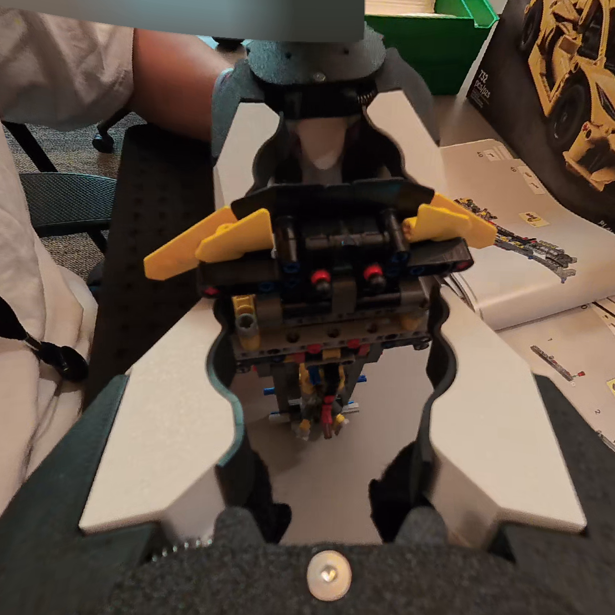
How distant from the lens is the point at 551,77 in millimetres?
419

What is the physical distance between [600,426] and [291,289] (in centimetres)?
34.5

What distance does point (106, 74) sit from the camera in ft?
1.18

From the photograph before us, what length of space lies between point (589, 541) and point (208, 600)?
0.06 m

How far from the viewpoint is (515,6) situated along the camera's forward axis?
17.39 inches

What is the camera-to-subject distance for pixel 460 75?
1.728ft

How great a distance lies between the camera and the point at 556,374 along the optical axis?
1.072ft

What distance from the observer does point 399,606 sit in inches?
1.73

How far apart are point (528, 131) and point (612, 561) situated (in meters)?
0.55

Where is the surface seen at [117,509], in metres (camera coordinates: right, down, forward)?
(-0.031, 0.034, 0.063)

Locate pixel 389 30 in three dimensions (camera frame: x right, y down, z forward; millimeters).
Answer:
(106, -345, 470)

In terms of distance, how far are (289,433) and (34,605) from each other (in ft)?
0.85

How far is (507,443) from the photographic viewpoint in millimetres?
68

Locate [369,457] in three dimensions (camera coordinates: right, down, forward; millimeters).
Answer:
(52, 125, 293)

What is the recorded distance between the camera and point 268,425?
305 millimetres

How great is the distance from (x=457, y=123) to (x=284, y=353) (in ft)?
1.73

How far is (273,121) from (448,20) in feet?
1.40

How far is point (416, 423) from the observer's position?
1.008ft
